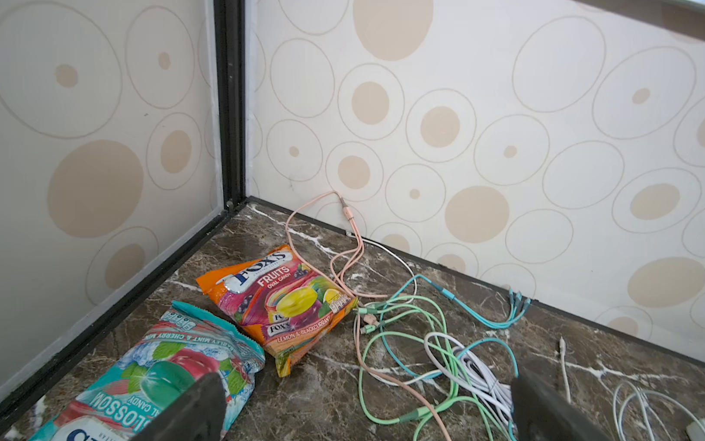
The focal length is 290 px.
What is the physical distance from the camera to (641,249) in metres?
0.448

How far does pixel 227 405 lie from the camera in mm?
266

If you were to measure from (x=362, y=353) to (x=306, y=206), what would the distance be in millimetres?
300

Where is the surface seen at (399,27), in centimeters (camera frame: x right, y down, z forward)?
(6.4, -24.1, 38.9)

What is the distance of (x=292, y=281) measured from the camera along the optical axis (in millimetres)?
375

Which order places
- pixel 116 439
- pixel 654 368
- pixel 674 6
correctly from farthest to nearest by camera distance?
pixel 654 368
pixel 674 6
pixel 116 439

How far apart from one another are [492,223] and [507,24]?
276 mm

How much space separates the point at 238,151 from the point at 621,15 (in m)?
0.555

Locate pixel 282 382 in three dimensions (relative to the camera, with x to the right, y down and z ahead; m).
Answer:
(-0.074, 0.162, 0.312)

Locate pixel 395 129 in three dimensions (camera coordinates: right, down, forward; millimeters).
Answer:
(68, -134, 458)

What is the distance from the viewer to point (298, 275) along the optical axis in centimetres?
38.5

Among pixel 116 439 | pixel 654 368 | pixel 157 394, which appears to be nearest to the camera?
pixel 116 439

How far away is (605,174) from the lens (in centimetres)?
41.0

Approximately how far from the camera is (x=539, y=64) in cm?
36.7

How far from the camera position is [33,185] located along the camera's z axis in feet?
0.896

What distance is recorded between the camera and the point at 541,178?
437 mm

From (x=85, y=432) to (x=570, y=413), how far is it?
32.6 cm

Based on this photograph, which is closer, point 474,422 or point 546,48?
point 474,422

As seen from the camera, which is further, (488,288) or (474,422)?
(488,288)

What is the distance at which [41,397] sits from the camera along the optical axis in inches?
10.80

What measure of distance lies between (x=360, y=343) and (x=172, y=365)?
7.90 inches

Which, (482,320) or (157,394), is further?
(482,320)

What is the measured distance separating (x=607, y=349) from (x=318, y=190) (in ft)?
1.801
